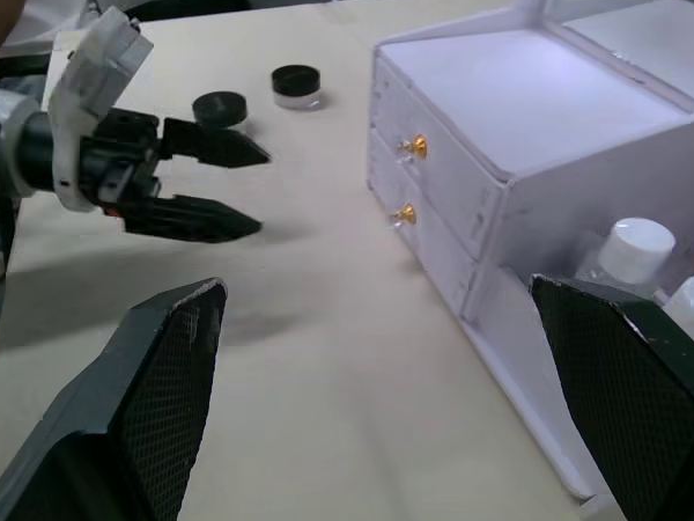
Pixel (138, 31) lies at roughly 9in from the camera.
Pixel (316, 112) lies at roughly 19in from the camera.
Of pixel (300, 90) and pixel (95, 152), the lower depth value goes to pixel (95, 152).
From the lens, pixel (637, 432) is about 3in away.
The distance between the camera and pixel (501, 380) comes out to 10in.
The vector from pixel (501, 380) to pixel (138, 31) has a length of 11in.
Pixel (27, 132) sits 10in from the camera.
In the real scene, pixel (95, 152) and pixel (300, 90) are separated by 11in, point to point.
